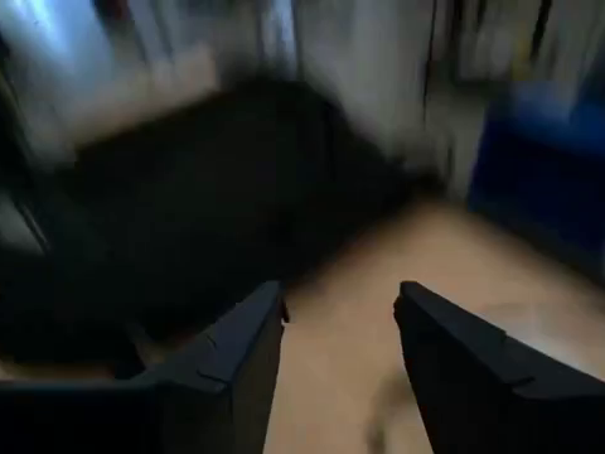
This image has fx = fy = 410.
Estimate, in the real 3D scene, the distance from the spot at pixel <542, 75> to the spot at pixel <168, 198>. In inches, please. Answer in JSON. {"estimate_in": 99.4}
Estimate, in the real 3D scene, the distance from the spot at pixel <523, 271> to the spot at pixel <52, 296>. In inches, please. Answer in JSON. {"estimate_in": 16.4}
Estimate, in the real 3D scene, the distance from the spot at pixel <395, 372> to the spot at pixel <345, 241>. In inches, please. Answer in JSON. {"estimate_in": 5.0}
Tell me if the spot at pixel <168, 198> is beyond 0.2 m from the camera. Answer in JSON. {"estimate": true}
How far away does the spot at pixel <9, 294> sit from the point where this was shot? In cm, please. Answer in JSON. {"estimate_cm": 32.2}
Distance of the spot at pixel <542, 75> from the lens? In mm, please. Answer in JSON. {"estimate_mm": 2300}
